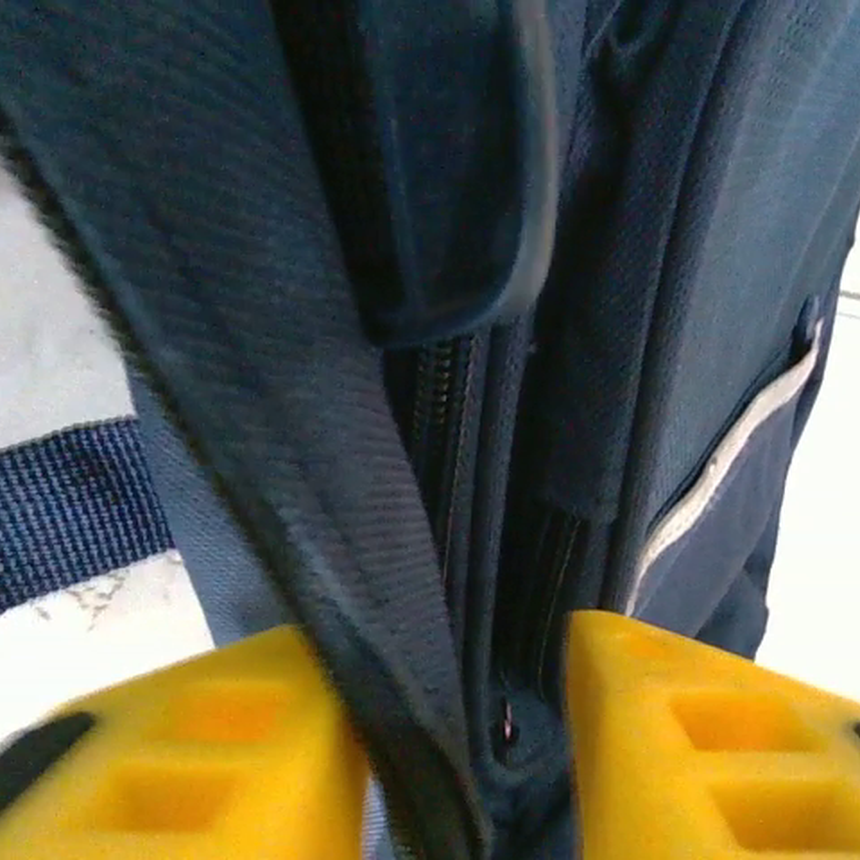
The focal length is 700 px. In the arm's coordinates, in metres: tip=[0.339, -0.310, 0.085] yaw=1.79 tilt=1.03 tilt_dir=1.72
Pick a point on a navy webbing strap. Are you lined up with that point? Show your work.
Navy webbing strap: at (13, 527)
Spot straight below the gripper: (148, 480)
Error right in the picture ≈ -0.023 m
Error up in the picture ≈ 0.004 m
Picture right, in the arm's axes = (cos(yaw), sin(yaw)) = (cos(1.79), sin(1.79)) = (-0.217, 0.976)
Picture up, in the arm's axes = (-sin(yaw), cos(yaw)) = (-0.976, -0.217)
Move = error right * picture right + error up * picture up = -0.023 * (-0.217, 0.976) + 0.004 * (-0.976, -0.217) = (0.001, -0.023) m
Goal = tip + move = (0.339, -0.310) + (0.001, -0.023) = (0.340, -0.333) m
Distance to move = sqrt(0.001^2 + (-0.023)^2) = 0.023 m
Lined up (within 0.02 m)? 0.023 >= 0.02, so no
